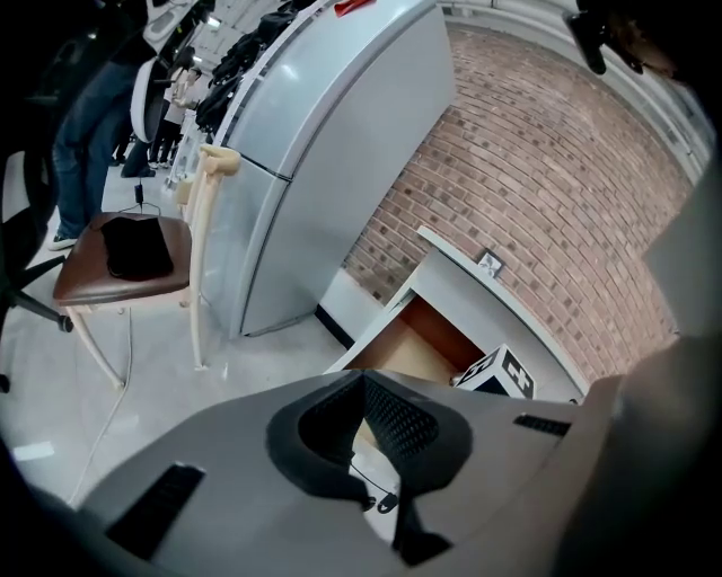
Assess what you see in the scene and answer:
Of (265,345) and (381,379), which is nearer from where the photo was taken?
(381,379)

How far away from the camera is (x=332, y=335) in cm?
100.3

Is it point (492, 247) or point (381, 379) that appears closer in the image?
point (381, 379)

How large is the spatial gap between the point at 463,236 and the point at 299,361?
960mm

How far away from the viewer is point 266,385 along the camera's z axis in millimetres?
601

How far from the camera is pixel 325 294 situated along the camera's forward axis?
40.52 inches

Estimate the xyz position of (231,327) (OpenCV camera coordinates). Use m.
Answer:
(-0.504, 0.151, 0.564)

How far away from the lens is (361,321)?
962mm

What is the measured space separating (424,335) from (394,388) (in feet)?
1.136

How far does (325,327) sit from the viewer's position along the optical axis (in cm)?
102.0

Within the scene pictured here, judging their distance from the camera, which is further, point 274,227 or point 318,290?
point 318,290

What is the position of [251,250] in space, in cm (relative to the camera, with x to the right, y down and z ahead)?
(-31.0, -10.7, 42.6)

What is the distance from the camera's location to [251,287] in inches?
20.51

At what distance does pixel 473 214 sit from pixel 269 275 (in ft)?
2.850

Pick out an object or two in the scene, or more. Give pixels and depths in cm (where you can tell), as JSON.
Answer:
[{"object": "brick wall", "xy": [542, 192]}, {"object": "drawer", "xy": [406, 348], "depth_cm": 37.7}, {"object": "grey fridge", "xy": [327, 145], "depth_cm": 37.2}, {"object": "brown-seated chair", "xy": [86, 275]}]

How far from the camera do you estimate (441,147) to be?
0.645 meters

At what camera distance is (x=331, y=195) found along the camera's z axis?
0.516 meters

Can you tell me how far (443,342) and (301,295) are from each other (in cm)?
67.2
